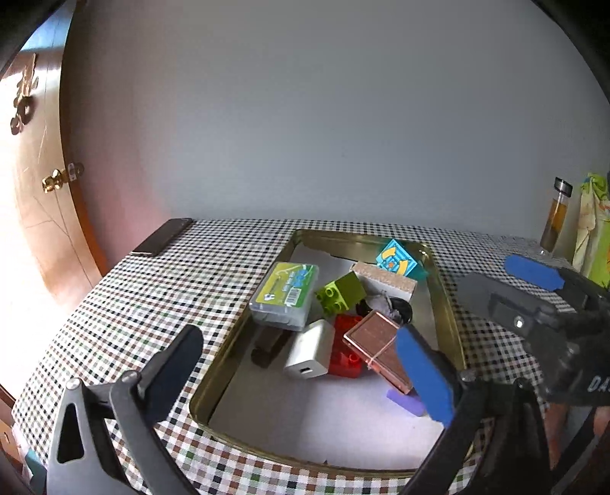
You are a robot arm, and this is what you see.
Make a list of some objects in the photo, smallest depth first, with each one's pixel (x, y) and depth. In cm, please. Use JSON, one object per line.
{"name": "purple block", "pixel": [411, 402], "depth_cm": 14.0}
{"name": "white power adapter", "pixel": [309, 356], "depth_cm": 16.8}
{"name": "brown rectangular box", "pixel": [370, 337], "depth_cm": 17.7}
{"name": "red toy block", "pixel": [344, 362], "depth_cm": 17.9}
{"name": "clear plastic case", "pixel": [283, 299], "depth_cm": 20.2}
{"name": "green toy block", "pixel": [340, 295], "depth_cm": 21.3}
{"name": "blue toy cube", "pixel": [394, 257], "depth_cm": 28.1}
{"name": "metal tray", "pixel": [365, 248], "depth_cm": 31.9}
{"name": "black smartphone", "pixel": [158, 240], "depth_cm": 41.5}

